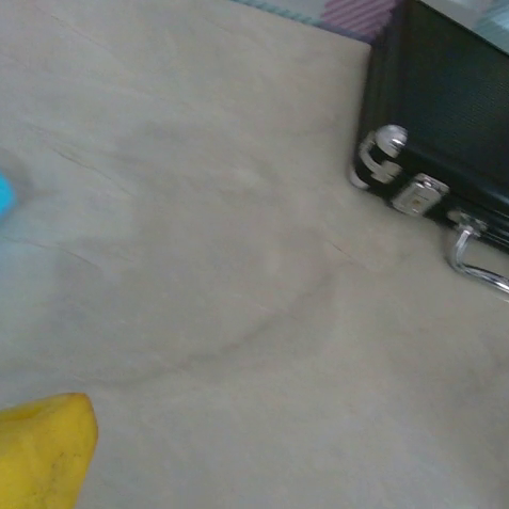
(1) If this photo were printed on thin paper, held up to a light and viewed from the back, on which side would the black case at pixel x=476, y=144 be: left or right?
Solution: left
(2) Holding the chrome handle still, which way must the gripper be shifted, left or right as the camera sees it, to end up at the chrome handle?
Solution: right
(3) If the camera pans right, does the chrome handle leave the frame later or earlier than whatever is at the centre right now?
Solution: later
